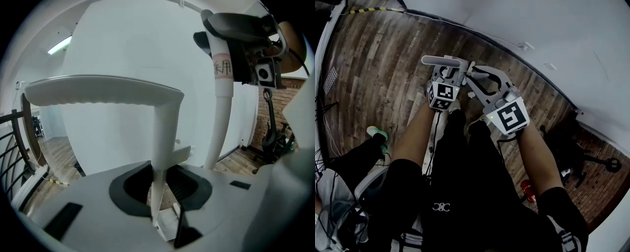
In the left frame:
Input: How far into the scene is pixel (123, 114), counting from the camera?
Output: 43.1 cm
Input: Is the distance from the camera to pixel (201, 143) greater than the distance to pixel (161, 56)?
Output: yep
Input: what depth is pixel (190, 101) at
Output: 51.7 cm
Input: Quick one: depth of pixel (90, 109)?
Output: 36.8 cm
Input: In this image, is pixel (179, 88) over 90 cm away from the camera?
Output: nope
Input: Can you tell how far pixel (98, 153) is from the camera?
Output: 44.7 cm
Input: dist pixel (123, 114) to pixel (161, 56)?
Output: 45.4 cm
